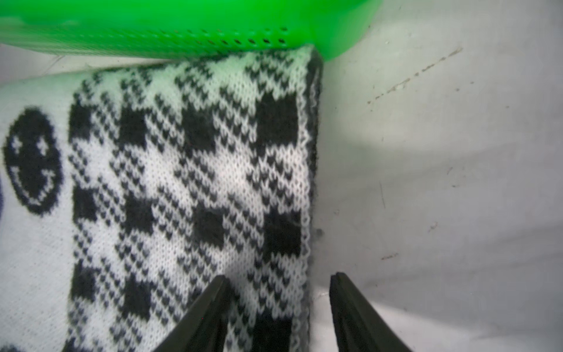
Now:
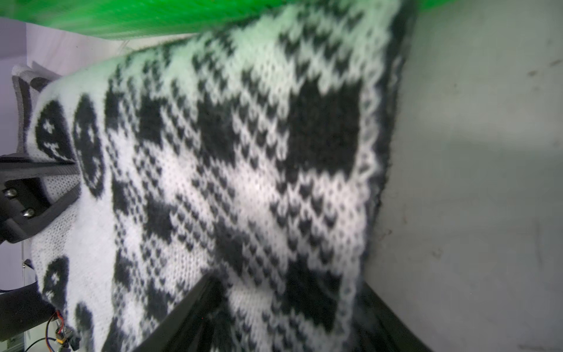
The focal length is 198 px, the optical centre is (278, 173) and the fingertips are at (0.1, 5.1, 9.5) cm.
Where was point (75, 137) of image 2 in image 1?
[10, 153]
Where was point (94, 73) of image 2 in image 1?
[45, 87]
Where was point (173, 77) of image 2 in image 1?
[157, 92]
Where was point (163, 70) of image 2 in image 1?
[145, 87]
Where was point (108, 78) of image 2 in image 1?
[72, 92]
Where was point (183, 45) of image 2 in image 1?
[161, 69]
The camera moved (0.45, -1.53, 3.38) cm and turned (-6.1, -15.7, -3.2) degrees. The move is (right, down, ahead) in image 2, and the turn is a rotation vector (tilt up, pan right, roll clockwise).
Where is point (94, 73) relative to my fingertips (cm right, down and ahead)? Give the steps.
In image 1: (45, 87)
Lens distortion: small
Without the rotation = (45, 87) rotated by (6.1, 15.7, 3.2) degrees = (142, 74)
Parallax in x = 142 - 94 = 48 px
Pixels from centre = 142 - 278 = -136 px
Depth = (focal length * move right - pixels from centre * move ahead) / parallax = (198 * 0.45 - (-136) * 3.38) / 48 = (89.1 - (-459.68)) / 48 = 548.78 / 48 = 11.4 cm
Right of the camera ~ -10.7 cm
Down from the camera ~ -5.4 cm
From the fingertips = (right, down, depth) - fingertips = (-10.7, -5.4, 11.4) - (0.1, 5.1, 9.5) = (-10.8, -10.5, 1.9) cm
If I closed now, would that point be between the fingertips? no
